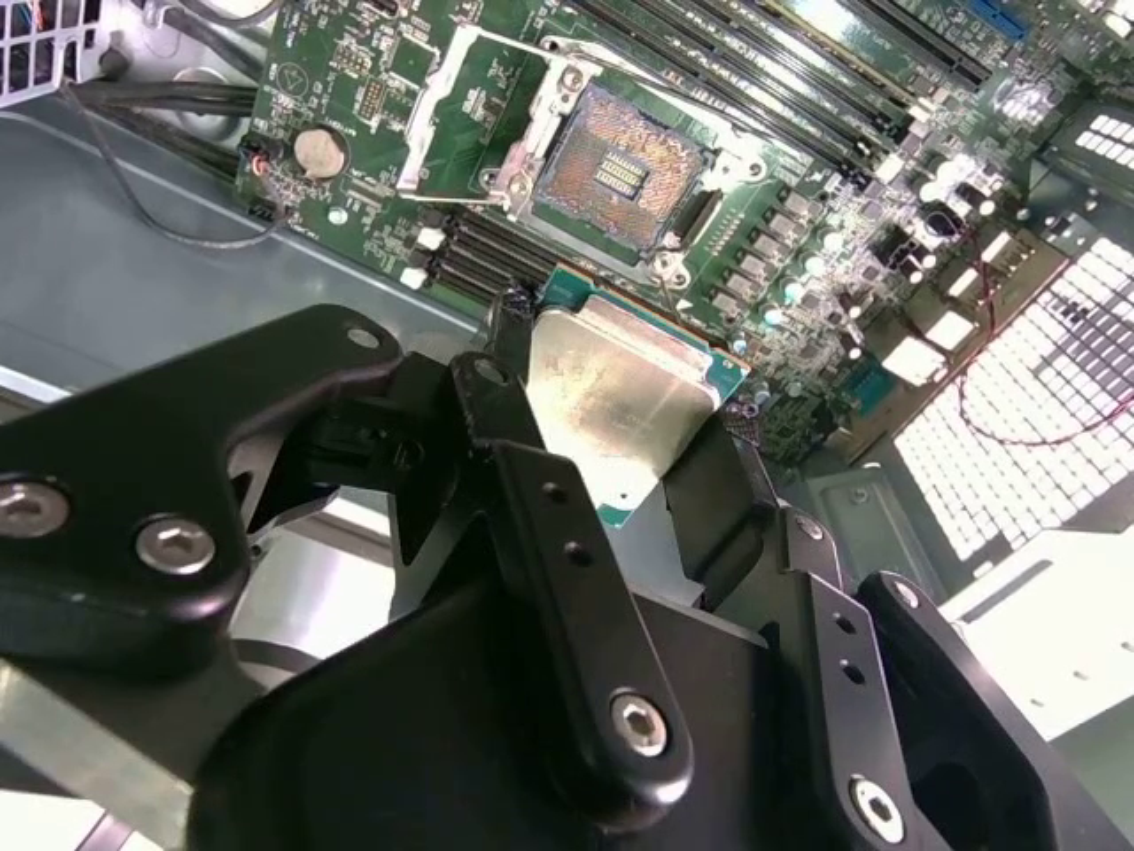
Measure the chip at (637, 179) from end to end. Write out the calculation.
Actual size ≈ 5.7 cm
Endpoints: (560, 141), (682, 202)
Size in the image = sqrt((682 - 560)^2 + (202 - 141)^2) = 136 px
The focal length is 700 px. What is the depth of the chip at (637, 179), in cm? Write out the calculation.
Distance = focal length * actual size / size in the image = 700 * 5.7 / 136 = 29.3 cm
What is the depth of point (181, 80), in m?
0.290
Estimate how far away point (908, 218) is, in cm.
29.6
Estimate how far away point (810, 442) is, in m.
0.364
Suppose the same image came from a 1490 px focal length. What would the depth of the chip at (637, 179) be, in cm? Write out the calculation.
Distance = focal length * actual size / size in the image = 1490 * 5.7 / 136 = 62.4 cm
